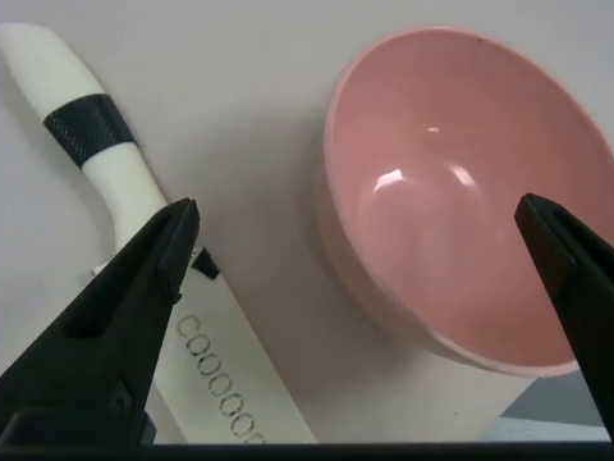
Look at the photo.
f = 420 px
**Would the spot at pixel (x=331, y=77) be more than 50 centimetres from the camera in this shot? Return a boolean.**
false

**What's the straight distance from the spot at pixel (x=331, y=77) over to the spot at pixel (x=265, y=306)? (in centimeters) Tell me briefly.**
About 15.0 centimetres, straight-line.

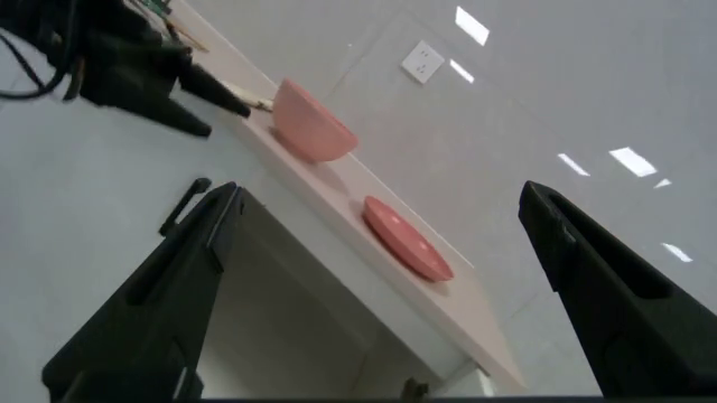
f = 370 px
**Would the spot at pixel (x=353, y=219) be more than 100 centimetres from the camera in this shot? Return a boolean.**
false

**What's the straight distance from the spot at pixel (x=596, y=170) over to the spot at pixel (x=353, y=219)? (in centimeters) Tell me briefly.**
About 78.6 centimetres, straight-line.

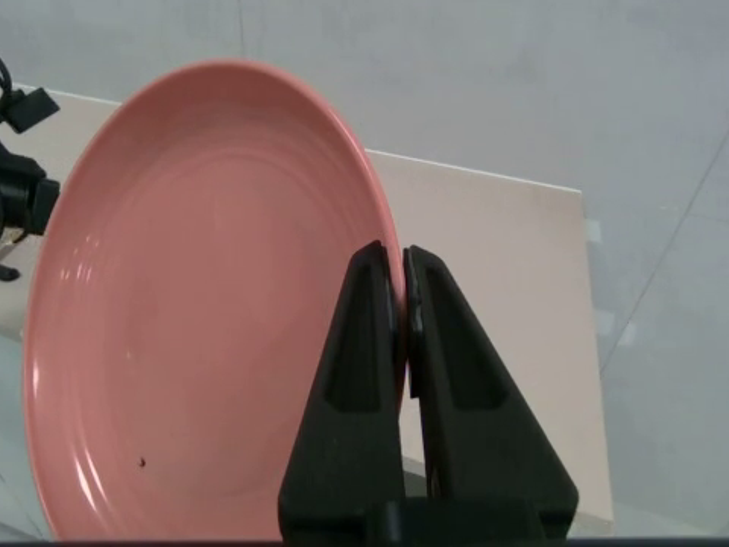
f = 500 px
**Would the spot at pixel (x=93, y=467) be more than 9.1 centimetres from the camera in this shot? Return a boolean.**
true

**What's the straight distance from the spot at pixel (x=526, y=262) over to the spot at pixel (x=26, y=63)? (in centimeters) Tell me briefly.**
About 117.1 centimetres, straight-line.

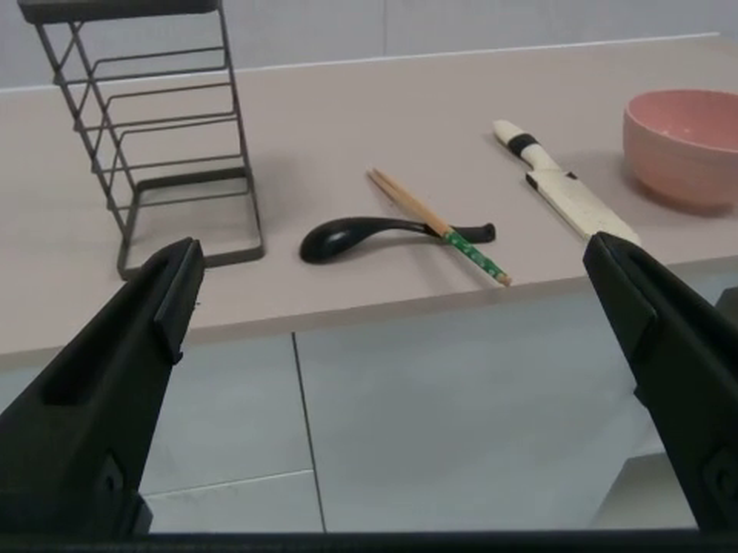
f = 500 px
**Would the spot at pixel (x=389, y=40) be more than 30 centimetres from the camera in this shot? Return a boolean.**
true

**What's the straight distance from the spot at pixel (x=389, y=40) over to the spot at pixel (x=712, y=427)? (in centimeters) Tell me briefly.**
About 86.8 centimetres, straight-line.

